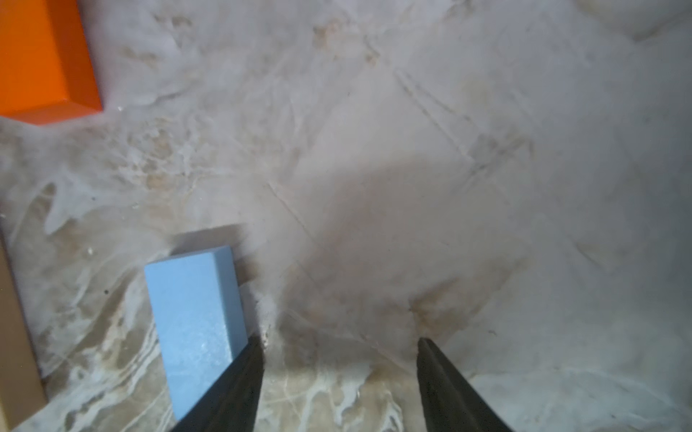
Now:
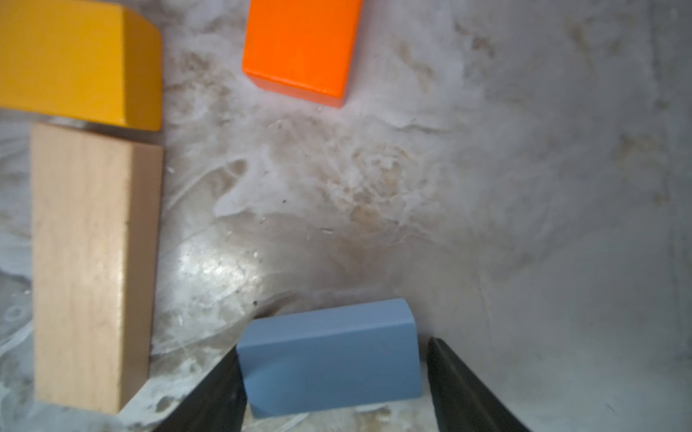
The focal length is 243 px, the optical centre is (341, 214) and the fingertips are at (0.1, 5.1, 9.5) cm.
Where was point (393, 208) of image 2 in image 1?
[175, 164]
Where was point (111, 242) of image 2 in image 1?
out of view
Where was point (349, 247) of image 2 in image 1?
[157, 210]
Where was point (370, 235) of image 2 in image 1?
[168, 193]
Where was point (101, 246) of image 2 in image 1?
out of view
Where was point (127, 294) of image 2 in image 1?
out of view
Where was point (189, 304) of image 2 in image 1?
[56, 317]
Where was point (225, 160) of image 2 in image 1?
[38, 189]
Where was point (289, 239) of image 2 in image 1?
[110, 225]
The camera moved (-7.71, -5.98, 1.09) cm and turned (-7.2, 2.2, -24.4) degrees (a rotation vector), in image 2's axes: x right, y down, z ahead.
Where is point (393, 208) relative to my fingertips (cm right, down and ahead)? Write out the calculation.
Match in image 1: (175, 164)
Lens distortion: small
Without the rotation = (175, 164) rotated by (7.2, -2.2, 24.4) degrees = (197, 58)
Parallax in x = 197 − 393 = -196 px
Pixels from centre = 197 − 341 = -144 px
Depth = (focal length × move right − pixels from centre × move ahead) / parallax = (243 × (-7.71) − (-144) × 1.09) / (-196) = (-1873.53 − (-156.96)) / (-196) = -1716.57 / (-196) = 8.8 cm
Right of the camera = (x − centre x) × depth / focal length = (393 − 341) × 8.8 / 243 = 1.9 cm
Down from the camera = (y − centre y) × depth / focal length = (208 − 214) × 8.8 / 243 = -0.2 cm
Offset = (right, down, depth) − fingertips = (1.9, -0.2, 8.8) − (0.1, 5.1, 9.5) = (1.8, -5.3, -0.7) cm
Between the fingers? no
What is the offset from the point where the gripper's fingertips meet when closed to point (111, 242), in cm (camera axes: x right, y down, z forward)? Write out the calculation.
Match in image 1: out of view, so can't triangulate
Depth ≈ 7.5 cm
Right of the camera = (x − centre x) × depth / focal length = (111 − 341) × 7.5 / 243 = -7.1 cm
Down from the camera = (y − centre y) × depth / focal length = (242 − 214) × 7.5 / 243 = 0.9 cm
Offset = (right, down, depth) − fingertips = (-7.1, 0.9, 7.5) − (0.1, 5.1, 9.5) = (-7.2, -4.2, -2.0) cm
Between the fingers? no
